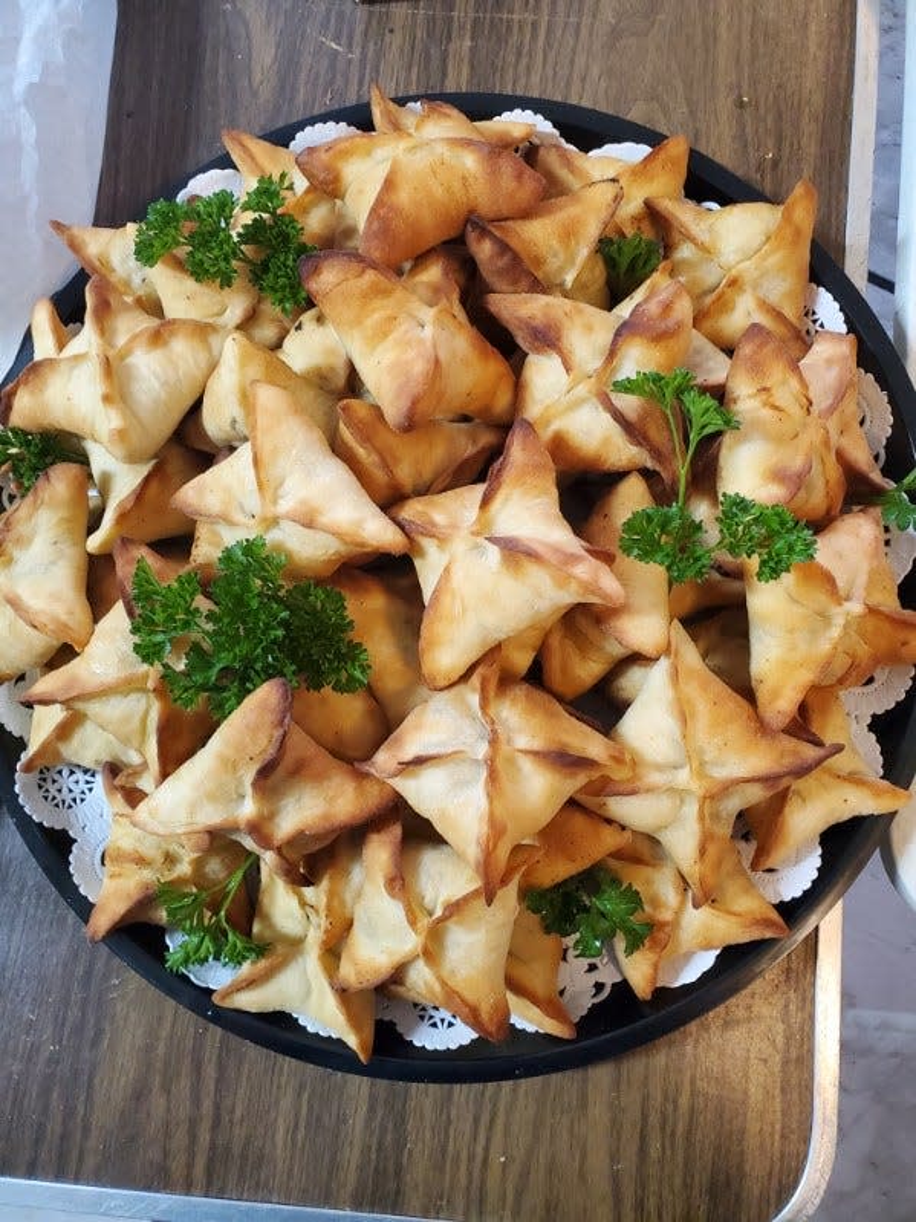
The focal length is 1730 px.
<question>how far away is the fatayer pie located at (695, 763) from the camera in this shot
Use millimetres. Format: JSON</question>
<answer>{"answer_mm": 688}</answer>
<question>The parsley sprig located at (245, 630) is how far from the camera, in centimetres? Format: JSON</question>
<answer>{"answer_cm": 67.2}</answer>
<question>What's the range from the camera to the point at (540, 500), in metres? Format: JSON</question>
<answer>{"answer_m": 0.670}</answer>
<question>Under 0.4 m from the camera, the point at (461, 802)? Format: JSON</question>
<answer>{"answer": false}</answer>
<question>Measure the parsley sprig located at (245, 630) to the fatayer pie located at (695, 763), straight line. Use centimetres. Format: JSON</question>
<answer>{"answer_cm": 18.6}</answer>
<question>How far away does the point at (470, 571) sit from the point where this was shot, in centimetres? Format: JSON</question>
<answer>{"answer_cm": 67.7}</answer>
